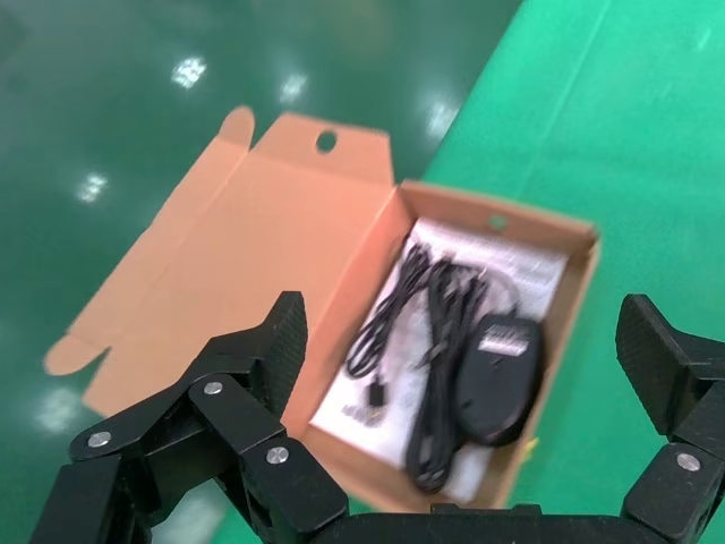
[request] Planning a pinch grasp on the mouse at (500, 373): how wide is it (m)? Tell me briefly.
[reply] The estimated width of the mouse at (500, 373) is 0.059 m.
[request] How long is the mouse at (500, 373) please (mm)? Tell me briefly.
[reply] End to end, the mouse at (500, 373) spans about 100 mm.
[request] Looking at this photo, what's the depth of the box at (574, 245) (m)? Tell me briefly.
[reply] From where the picture was taken, the box at (574, 245) is about 0.402 m away.
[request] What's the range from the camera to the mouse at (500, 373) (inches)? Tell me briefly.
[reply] From where the picture was taken, the mouse at (500, 373) is about 14.1 in away.
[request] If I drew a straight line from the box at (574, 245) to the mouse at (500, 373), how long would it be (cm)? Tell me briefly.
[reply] The 3D distance between the box at (574, 245) and the mouse at (500, 373) comes to 12.5 cm.
